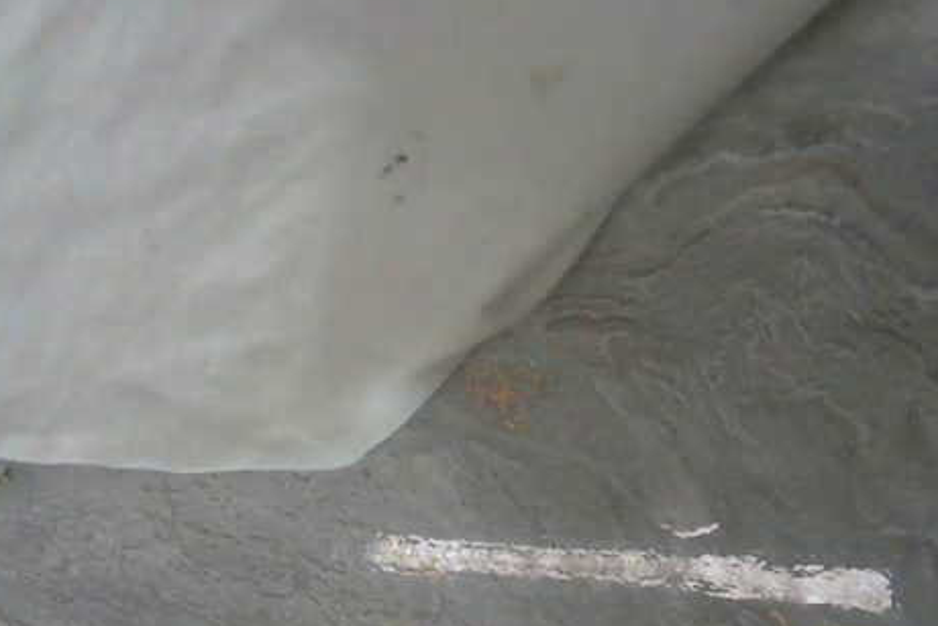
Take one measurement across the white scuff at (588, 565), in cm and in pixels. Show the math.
True span ≈ 10.7 cm
Opposite edges: (372, 548), (892, 591)
Span in pixels = √((892 − 372)² + (591 − 548)²) = 522 px
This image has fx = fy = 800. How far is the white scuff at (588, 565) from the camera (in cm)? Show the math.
Distance = focal length × true span ÷ span in pixels = 800 × 10.7 ÷ 522 = 16.4 cm
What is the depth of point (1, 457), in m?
0.252
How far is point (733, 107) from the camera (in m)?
0.130
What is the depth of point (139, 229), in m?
0.198
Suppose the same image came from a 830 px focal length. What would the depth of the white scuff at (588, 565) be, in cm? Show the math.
Distance = focal length × true span ÷ span in pixels = 830 × 10.7 ÷ 522 = 17.0 cm
